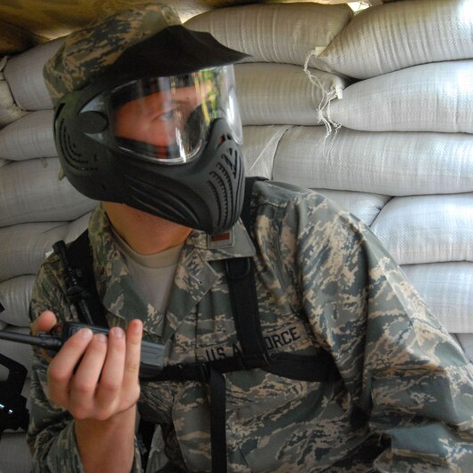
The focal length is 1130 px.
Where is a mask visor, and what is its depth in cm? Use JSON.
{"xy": [168, 114], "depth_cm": 144.5}
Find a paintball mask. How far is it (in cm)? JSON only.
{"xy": [159, 131], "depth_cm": 144.2}
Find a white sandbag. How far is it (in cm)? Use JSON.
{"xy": [386, 161], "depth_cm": 205.3}
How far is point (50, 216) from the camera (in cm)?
246.7
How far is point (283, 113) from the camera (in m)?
2.182
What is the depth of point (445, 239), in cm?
200.6
